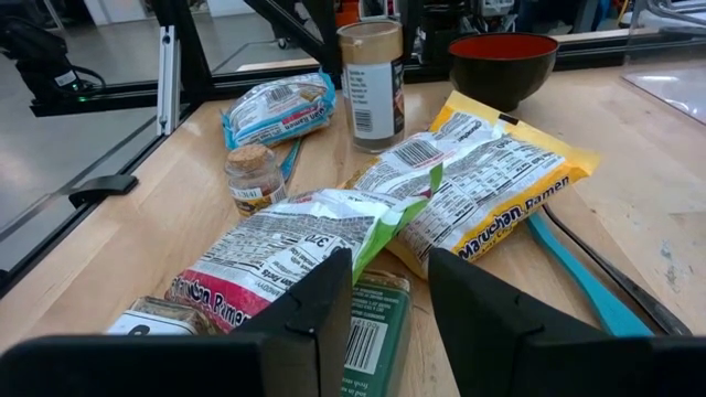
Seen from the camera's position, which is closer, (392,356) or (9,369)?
(9,369)

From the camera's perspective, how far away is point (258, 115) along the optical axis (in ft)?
1.246

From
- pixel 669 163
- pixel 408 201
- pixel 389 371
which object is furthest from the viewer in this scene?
pixel 669 163

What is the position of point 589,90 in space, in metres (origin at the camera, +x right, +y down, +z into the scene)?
(0.285, -0.133, 0.429)

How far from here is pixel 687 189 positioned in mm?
265

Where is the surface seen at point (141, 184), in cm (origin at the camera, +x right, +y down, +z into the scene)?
(-21.7, -1.6, 36.0)

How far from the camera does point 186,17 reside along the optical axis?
481 mm

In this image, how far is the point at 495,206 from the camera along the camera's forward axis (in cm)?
21.5

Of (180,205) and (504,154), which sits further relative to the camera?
(180,205)

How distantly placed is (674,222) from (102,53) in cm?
485.1

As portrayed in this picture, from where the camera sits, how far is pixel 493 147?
24.8 centimetres

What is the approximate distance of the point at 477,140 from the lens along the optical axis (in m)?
0.263

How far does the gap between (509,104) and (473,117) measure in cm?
13.6

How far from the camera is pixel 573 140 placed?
33.9 cm

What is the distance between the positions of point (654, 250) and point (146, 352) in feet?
0.919

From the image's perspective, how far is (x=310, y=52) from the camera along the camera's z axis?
1.626 ft

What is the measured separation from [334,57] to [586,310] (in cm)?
26.2

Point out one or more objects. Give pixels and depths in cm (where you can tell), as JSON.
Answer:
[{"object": "green-edged snack bag", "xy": [299, 248], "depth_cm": 15.8}, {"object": "red bowl", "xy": [504, 60]}, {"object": "yellow ramen packet", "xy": [496, 188], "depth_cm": 21.7}]
